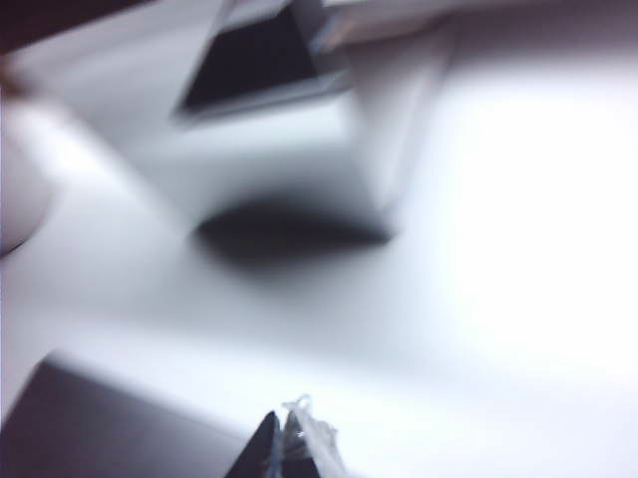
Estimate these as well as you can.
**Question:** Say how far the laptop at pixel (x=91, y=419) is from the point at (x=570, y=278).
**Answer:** ~34.8 centimetres

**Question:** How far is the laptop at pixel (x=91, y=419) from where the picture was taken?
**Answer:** ~34.4 centimetres

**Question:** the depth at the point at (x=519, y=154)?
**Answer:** ~31.4 centimetres

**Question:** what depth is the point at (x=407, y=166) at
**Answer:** ~34.7 centimetres

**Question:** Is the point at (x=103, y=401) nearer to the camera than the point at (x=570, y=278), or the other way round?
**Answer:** The point at (x=570, y=278)

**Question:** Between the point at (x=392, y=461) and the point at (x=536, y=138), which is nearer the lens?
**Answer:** The point at (x=392, y=461)

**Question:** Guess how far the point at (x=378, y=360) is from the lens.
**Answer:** ~29.0 centimetres

